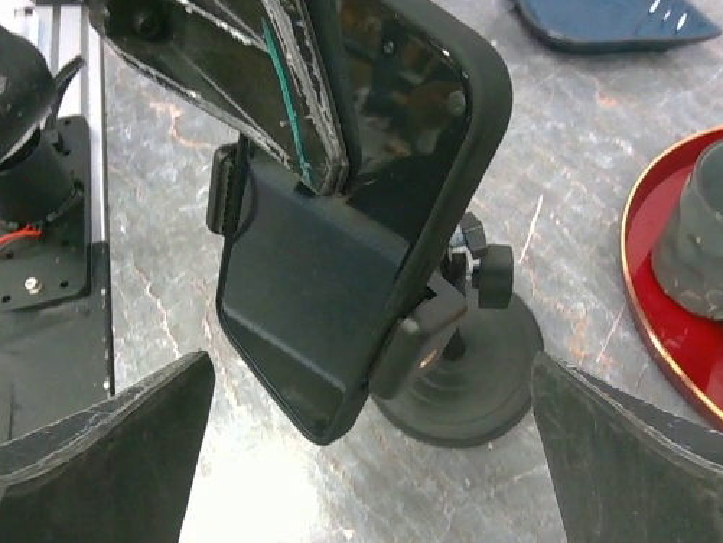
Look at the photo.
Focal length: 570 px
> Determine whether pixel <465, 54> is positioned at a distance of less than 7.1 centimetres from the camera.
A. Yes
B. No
B
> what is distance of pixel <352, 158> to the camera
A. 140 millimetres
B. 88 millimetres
A
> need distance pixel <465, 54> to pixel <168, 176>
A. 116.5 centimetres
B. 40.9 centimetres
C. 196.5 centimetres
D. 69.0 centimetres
B
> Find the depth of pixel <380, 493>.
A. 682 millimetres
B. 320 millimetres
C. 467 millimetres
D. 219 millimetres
B
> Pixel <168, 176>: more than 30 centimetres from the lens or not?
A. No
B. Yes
B
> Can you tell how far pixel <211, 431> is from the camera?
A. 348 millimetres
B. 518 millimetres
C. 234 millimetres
A
